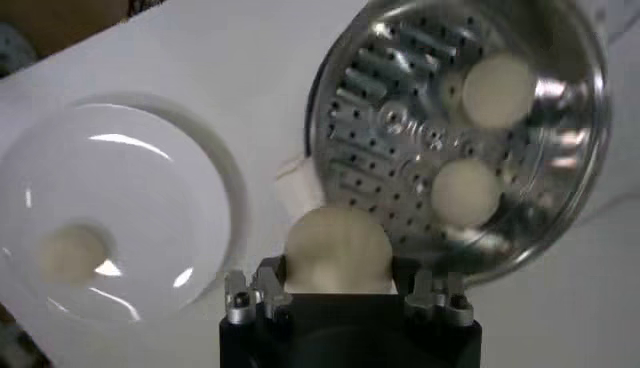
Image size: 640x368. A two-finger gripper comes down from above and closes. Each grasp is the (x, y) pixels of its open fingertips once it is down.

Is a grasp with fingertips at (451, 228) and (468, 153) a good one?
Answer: Yes

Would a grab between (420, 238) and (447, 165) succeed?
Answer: No

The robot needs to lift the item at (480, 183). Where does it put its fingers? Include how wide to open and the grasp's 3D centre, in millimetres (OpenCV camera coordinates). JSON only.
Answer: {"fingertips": [[444, 227], [477, 154]], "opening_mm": 90, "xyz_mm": [155, 7, 370]}

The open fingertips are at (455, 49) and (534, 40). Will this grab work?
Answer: No

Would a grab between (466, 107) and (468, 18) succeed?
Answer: No

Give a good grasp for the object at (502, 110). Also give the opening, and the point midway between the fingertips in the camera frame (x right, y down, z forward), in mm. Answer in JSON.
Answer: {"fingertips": [[493, 49], [494, 135]], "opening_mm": 90, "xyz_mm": [184, -99, 352]}

